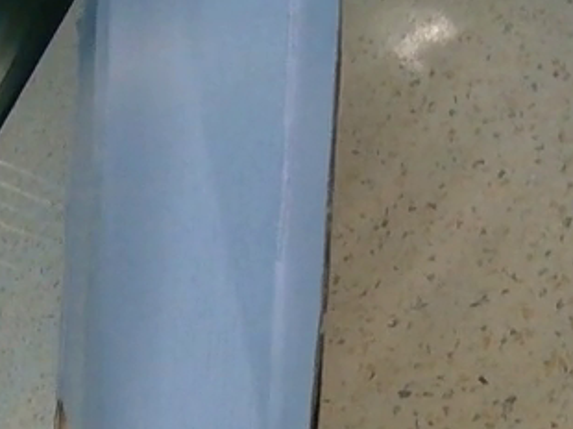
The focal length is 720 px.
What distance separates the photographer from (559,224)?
22.7 centimetres

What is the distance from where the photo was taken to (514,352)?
22.0cm

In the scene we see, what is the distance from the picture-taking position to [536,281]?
22.5cm

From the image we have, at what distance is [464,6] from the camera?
0.949ft

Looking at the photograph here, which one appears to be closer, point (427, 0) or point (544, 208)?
point (544, 208)

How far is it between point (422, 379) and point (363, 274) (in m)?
0.05

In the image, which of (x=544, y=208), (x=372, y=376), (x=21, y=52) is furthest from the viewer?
(x=21, y=52)

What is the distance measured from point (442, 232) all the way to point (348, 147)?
0.07m

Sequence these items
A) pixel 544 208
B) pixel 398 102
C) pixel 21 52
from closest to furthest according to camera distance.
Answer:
pixel 544 208, pixel 398 102, pixel 21 52

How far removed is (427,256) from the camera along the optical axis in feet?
0.84

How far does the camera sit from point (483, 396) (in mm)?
222

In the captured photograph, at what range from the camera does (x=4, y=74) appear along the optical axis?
605 mm

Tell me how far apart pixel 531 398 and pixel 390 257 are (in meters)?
0.08

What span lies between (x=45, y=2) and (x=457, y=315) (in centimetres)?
47.9

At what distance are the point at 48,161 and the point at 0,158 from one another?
86mm

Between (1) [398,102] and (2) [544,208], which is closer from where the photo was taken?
(2) [544,208]

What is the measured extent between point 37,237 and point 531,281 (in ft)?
1.15

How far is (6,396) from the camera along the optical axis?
43.4 centimetres

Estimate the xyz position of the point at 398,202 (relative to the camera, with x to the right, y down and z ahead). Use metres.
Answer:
(0.042, -0.004, 0.276)

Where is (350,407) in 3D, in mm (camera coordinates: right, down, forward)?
(23, 70, 255)

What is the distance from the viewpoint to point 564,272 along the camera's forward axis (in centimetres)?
21.9

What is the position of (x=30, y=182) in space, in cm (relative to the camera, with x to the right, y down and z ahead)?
(-18.1, -2.2, 51.4)
